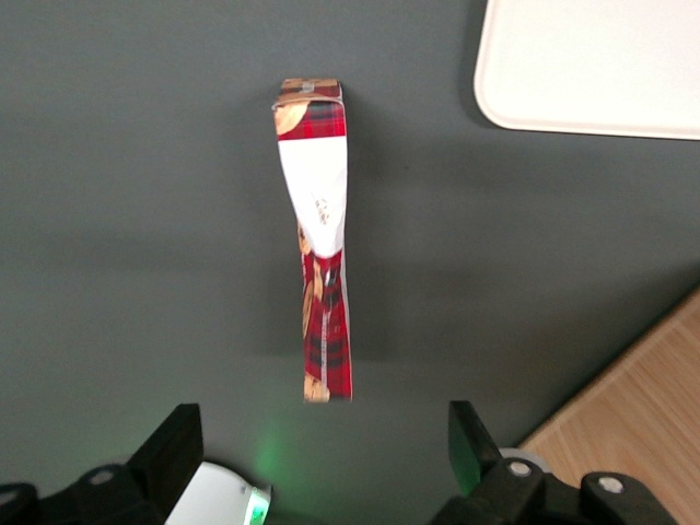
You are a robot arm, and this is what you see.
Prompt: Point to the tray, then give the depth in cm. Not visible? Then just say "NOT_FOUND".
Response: 591,66, 29.8 centimeters

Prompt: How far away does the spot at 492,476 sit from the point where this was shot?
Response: 10.2 centimeters

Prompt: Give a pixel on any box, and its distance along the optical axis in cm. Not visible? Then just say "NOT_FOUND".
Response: 324,242, 26.8 centimeters

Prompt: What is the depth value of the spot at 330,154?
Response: 24.4 centimeters

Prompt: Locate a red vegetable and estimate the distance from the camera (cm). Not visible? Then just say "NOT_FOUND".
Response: NOT_FOUND

